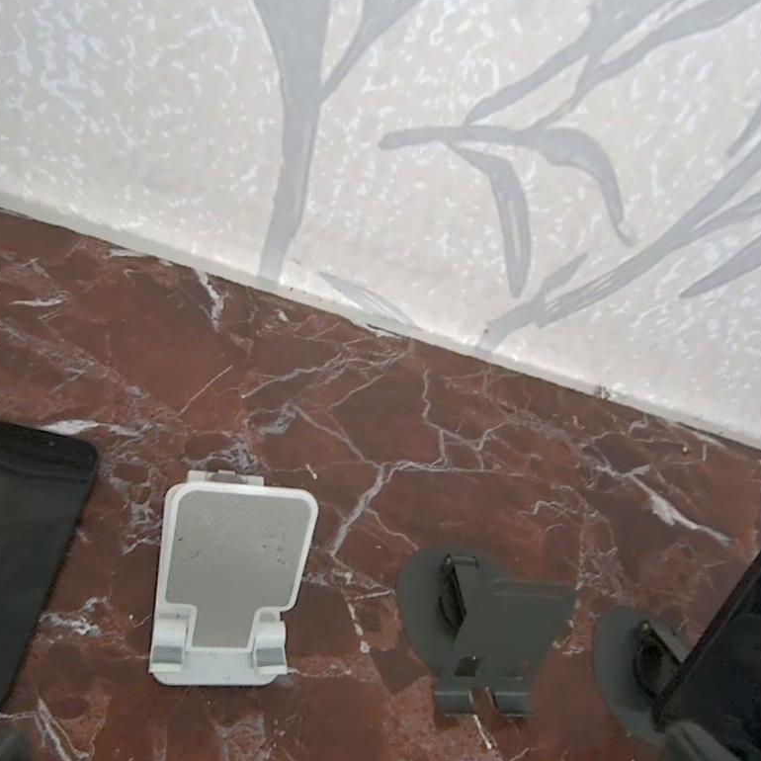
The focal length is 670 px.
10 centimeters wide hole, the white stand at pixel (240, 528) pass or not
yes

Estimate the camera's range to the white stand at pixel (240, 528). Answer in cm. Roughly is fine.
30 centimeters

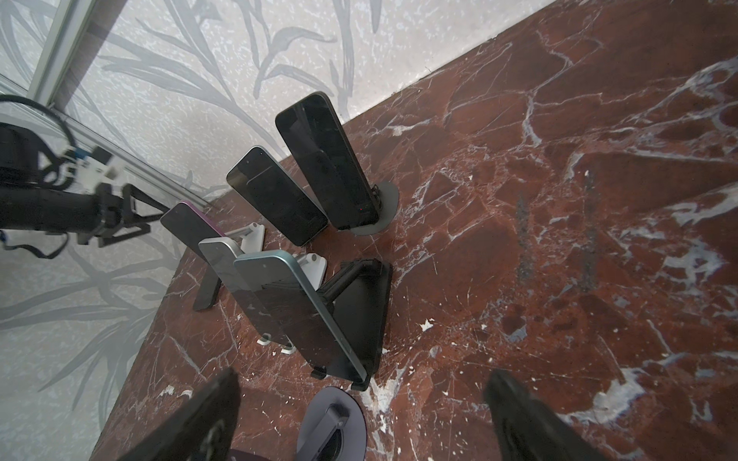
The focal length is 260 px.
12 centimeters wide hole, the phone at pixel (257, 178) pass or not
yes

Estimate the camera's range to the grey stand at pixel (331, 437). Answer in cm. Roughly is fine.
25 centimeters

